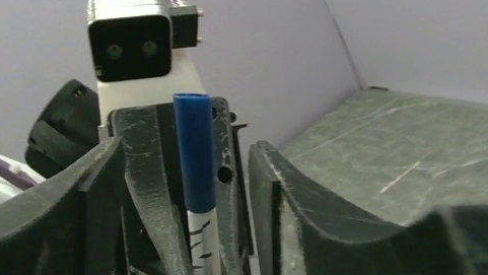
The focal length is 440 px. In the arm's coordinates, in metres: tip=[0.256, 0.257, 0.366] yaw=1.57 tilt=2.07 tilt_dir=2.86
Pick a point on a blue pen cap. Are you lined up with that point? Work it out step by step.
Blue pen cap: at (192, 106)
Spot straight below the gripper: (211, 192)
Gap right in the picture ≈ 0.010 m (as if seen from straight overhead; perspective puts the point's pixel left of the landing spot)
Gap up in the picture ≈ -0.009 m (as if seen from straight overhead; perspective puts the point's pixel above the landing spot)
Picture right, in the arm's axes = (cos(yaw), sin(yaw)) = (cos(1.57), sin(1.57)) = (0.001, 1.000)
Picture up, in the arm's axes = (-sin(yaw), cos(yaw)) = (-1.000, 0.001)
Move = gap right * picture right + gap up * picture up = 0.010 * (0.001, 1.000) + (-0.009) * (-1.000, 0.001) = (0.009, 0.010) m
New position = tip + move = (0.256, 0.257) + (0.009, 0.010) = (0.265, 0.267) m
Length of the move = sqrt(0.009^2 + 0.010^2) = 0.013 m
Lined up (within 0.02 m)? 0.013 < 0.02, so yes
